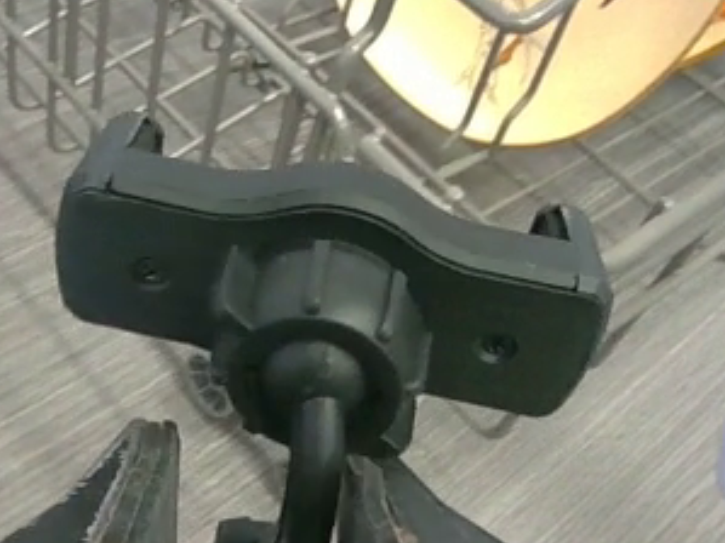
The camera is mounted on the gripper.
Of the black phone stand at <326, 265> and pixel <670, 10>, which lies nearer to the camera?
The black phone stand at <326, 265>.
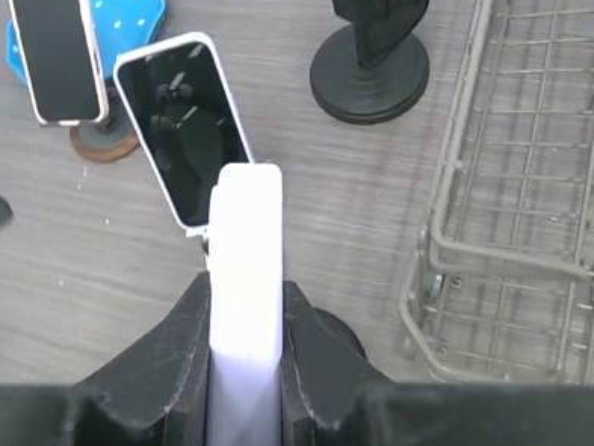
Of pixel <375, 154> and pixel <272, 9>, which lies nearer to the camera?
Pixel <375, 154>.
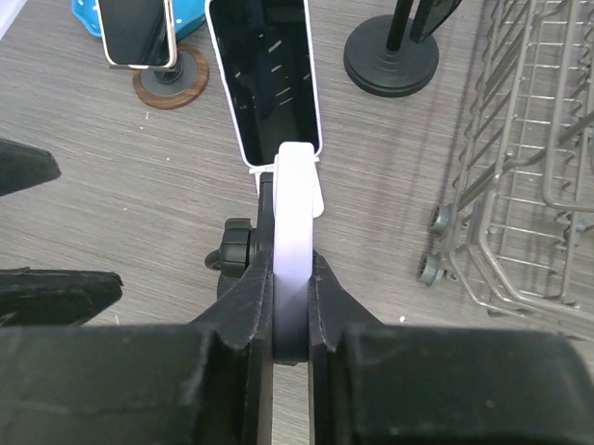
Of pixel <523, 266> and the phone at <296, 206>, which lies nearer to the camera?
The phone at <296, 206>.
